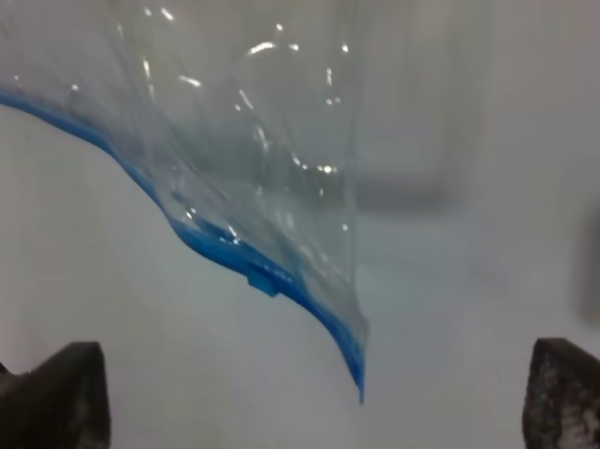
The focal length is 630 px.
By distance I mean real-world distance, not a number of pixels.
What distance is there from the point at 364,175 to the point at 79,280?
0.200 metres

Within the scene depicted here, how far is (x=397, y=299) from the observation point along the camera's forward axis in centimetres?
17.5

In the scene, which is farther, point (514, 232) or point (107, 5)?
point (107, 5)

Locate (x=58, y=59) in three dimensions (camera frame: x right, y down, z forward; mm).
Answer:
(-100, -69, 265)

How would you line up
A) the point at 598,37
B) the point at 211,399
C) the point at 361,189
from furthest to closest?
the point at 211,399 → the point at 361,189 → the point at 598,37

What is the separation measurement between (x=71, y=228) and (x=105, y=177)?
0.171 ft

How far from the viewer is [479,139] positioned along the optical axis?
14.4 cm

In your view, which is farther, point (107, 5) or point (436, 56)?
point (107, 5)

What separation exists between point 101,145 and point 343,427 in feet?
0.485

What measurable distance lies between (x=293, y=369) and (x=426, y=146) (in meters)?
0.099

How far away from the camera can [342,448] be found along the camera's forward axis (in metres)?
0.210

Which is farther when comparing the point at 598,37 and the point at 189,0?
the point at 189,0

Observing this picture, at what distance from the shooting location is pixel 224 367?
0.247m

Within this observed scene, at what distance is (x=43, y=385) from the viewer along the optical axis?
0.098m

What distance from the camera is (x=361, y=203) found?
0.173 m

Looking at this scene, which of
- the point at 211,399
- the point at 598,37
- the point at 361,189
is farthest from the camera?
the point at 211,399

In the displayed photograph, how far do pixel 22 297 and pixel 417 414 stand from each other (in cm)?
28.1

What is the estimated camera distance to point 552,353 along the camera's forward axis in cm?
10.9

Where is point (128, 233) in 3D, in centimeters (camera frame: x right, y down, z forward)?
(-7.3, 0.4, 27.0)

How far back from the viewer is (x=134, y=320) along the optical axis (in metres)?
0.289

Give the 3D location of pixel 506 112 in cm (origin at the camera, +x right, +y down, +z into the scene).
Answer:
(4.4, -2.4, 13.7)

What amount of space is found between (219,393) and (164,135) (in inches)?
4.14

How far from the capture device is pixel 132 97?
0.772 feet
